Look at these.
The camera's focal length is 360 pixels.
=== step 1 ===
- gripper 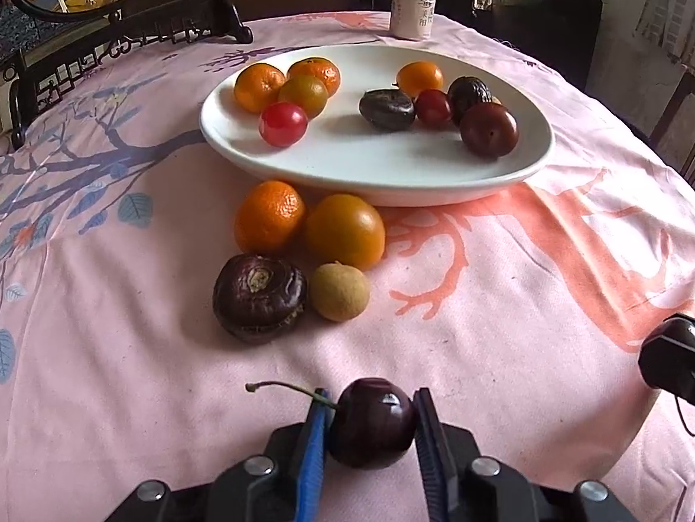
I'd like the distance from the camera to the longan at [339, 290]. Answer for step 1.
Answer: 14.4 cm.
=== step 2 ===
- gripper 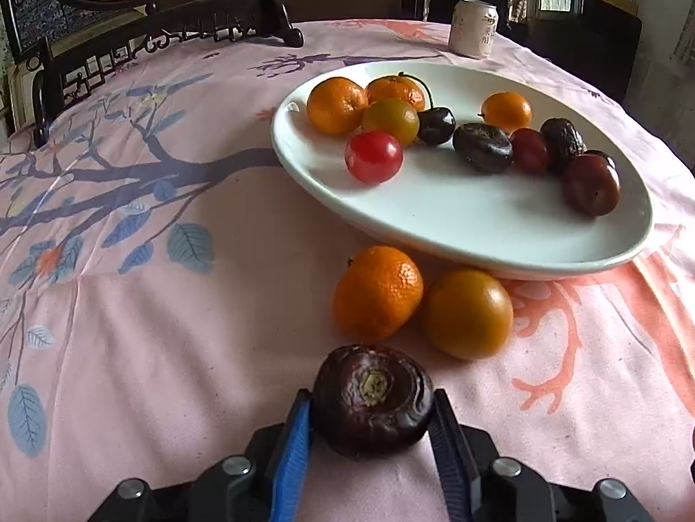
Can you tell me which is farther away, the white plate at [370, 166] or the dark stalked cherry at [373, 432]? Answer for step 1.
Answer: The white plate.
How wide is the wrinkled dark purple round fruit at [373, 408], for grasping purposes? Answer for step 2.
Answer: 3.9 cm.
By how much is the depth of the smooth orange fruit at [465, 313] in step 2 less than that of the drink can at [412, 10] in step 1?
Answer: 27.4 cm.
